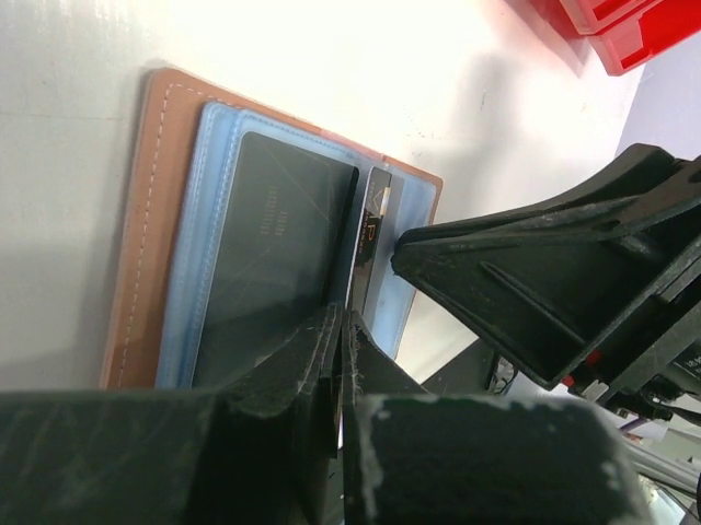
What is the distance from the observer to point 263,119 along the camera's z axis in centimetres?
12.2

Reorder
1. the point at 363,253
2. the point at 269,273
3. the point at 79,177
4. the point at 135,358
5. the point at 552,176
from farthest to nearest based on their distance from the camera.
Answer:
the point at 552,176 → the point at 363,253 → the point at 269,273 → the point at 135,358 → the point at 79,177

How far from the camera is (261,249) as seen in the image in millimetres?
137

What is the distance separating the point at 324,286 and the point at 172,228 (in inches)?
2.52

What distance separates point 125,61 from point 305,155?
5.9 cm

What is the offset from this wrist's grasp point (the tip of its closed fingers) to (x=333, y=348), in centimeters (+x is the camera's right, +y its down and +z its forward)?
(-0.1, 0.4, -4.1)

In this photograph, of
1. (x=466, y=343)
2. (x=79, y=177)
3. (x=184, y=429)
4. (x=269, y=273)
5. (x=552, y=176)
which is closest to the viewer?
(x=184, y=429)

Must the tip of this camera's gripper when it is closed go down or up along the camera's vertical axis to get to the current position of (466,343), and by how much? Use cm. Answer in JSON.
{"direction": "down", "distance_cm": 4.8}

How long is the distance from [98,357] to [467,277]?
0.135 meters

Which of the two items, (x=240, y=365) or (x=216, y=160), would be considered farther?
(x=240, y=365)

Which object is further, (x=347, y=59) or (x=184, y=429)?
(x=347, y=59)

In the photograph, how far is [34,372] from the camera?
0.099 meters

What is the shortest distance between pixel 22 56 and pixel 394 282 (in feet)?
0.507

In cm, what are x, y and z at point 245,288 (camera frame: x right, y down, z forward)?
(-3.5, 0.7, 13.8)

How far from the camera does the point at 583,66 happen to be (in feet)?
1.171

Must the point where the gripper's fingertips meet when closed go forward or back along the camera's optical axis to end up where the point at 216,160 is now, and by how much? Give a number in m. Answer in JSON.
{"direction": "back", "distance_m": 0.033}

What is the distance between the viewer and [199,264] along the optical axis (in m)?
0.122

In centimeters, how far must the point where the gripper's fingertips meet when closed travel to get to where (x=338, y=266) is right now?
1.8

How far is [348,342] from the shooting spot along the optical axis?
104mm

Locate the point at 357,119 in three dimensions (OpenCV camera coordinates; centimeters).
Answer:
(0.1, -5.5, 15.9)

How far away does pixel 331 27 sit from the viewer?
135mm

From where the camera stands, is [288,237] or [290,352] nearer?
[290,352]

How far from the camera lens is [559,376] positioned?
0.560 ft

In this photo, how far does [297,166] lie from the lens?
139mm

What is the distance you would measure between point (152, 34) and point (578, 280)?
0.537 ft

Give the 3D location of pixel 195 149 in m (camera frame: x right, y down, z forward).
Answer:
(-0.041, -0.030, 0.110)

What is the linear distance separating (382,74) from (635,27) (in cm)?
21.6
